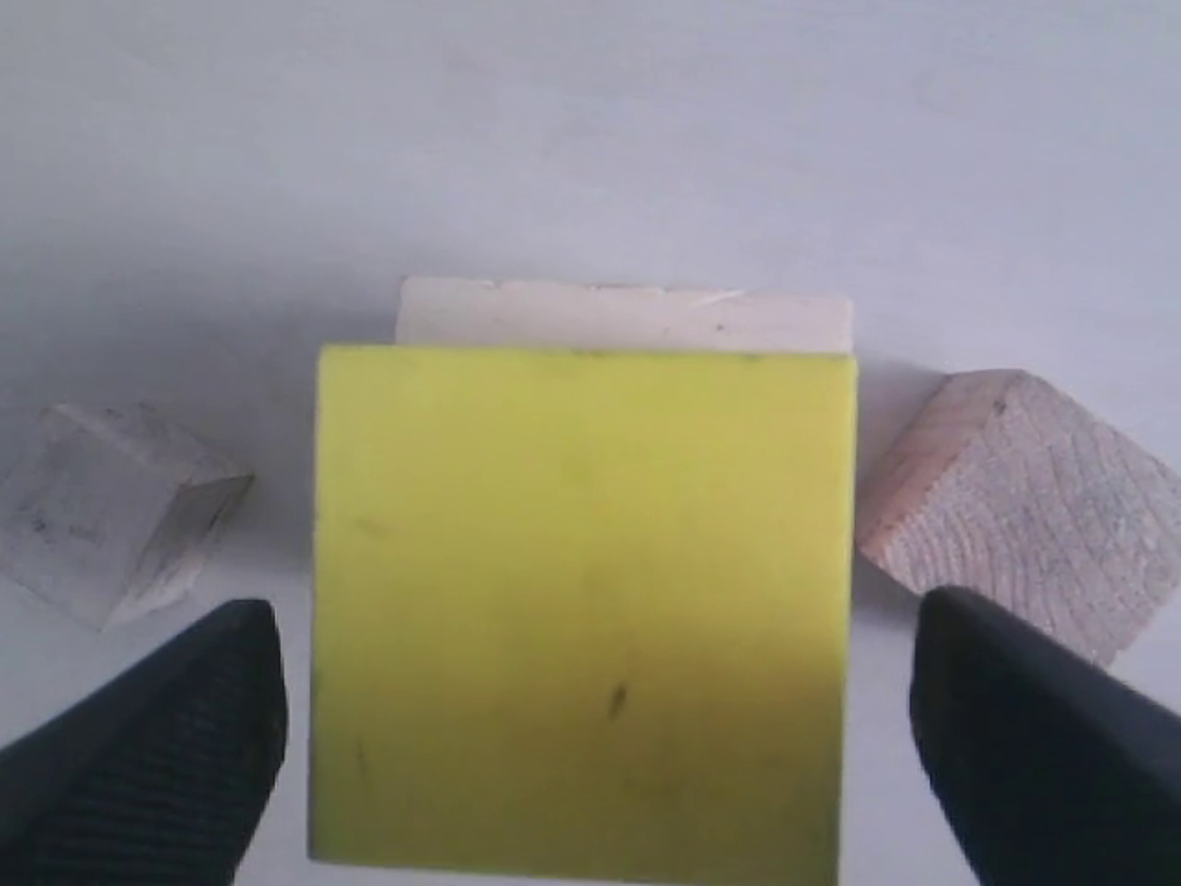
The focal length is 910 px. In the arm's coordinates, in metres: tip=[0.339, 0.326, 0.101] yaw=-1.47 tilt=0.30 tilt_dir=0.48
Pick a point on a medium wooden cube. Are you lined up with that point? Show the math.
Medium wooden cube: pixel (117, 502)
Going straight down, the gripper lands at: (598, 662)
Gap right in the picture ≈ -0.120 m
Gap up in the picture ≈ 0.001 m
Picture right, in the arm's axes = (cos(yaw), sin(yaw)) = (cos(-1.47), sin(-1.47)) = (0.101, -0.995)
Picture up, in the arm's axes = (-sin(yaw), cos(yaw)) = (0.995, 0.101)
Move = gap right × picture right + gap up × picture up = -0.120 × (0.101, -0.995) + 0.001 × (0.995, 0.101) = (-0.011, 0.120) m
Target = tip + move = (0.339, 0.326) + (-0.011, 0.120) = (0.328, 0.446) m
Distance to move = √((-0.011)² + 0.120²) = 0.121 m
Lined up (within 0.02 m)? 0.121 ≥ 0.02, so no
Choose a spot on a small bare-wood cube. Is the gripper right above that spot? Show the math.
Small bare-wood cube: pixel (1010, 497)
Going straight down, the gripper lands at: (598, 662)
Gap right in the picture ≈ 0.076 m
Gap up in the picture ≈ 0.013 m
Picture right, in the arm's axes = (cos(yaw), sin(yaw)) = (cos(-1.47), sin(-1.47)) = (0.101, -0.995)
Picture up, in the arm's axes = (-sin(yaw), cos(yaw)) = (0.995, 0.101)
Move = gap right × picture right + gap up × picture up = 0.076 × (0.101, -0.995) + 0.013 × (0.995, 0.101) = (0.021, -0.074) m
Target = tip + move = (0.339, 0.326) + (0.021, -0.074) = (0.360, 0.252) m
Distance to move = √(0.021² + (-0.074)²) = 0.077 m
Lined up (within 0.02 m)? 0.077 ≥ 0.02, so no
